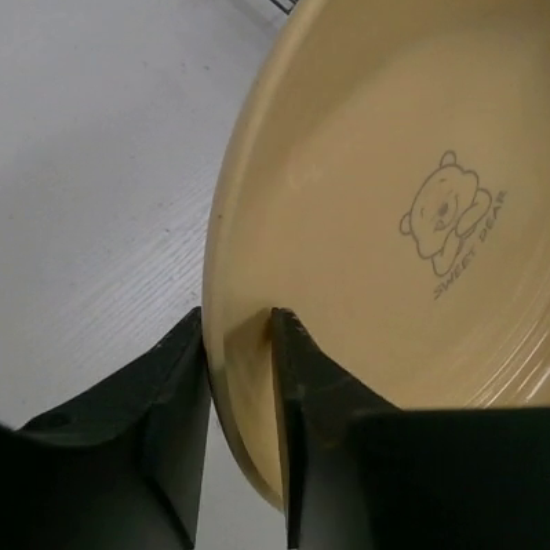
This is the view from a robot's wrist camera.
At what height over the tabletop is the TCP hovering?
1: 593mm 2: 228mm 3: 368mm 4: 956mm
2
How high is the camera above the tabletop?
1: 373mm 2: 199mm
1
